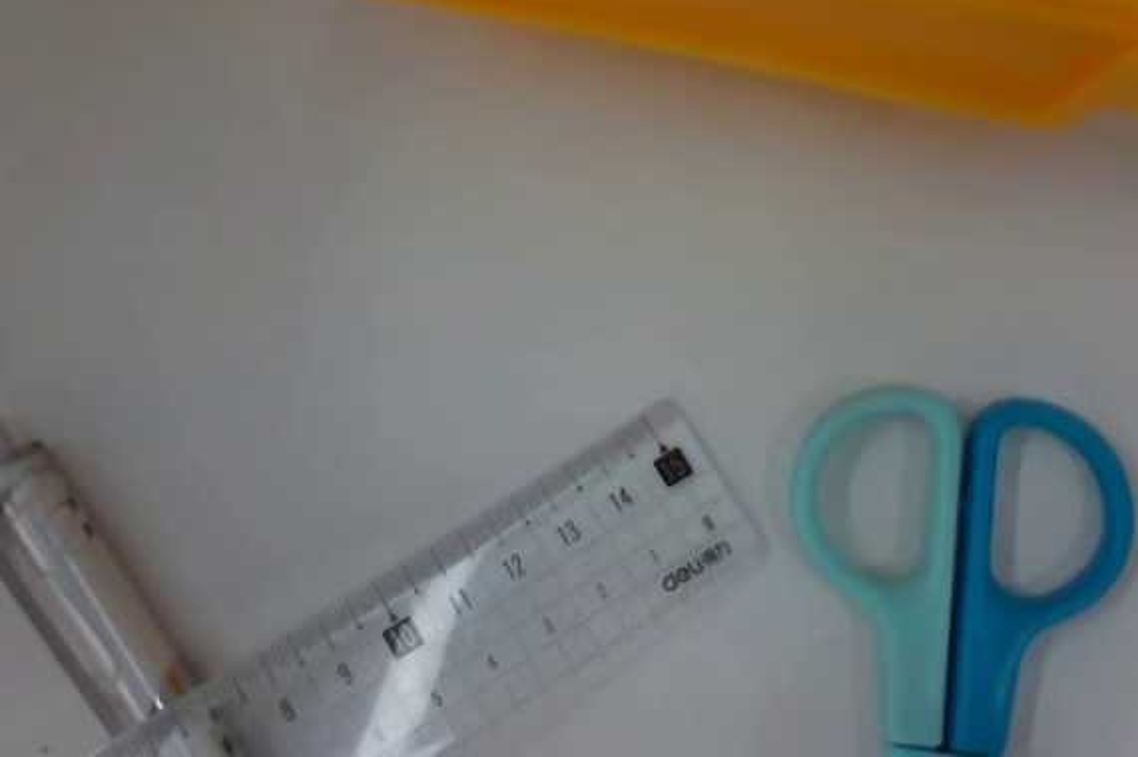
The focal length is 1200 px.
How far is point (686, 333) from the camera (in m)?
0.202
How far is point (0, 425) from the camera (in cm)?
20.4
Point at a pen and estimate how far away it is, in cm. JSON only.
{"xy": [80, 588], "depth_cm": 19.5}
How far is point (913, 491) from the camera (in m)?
0.197
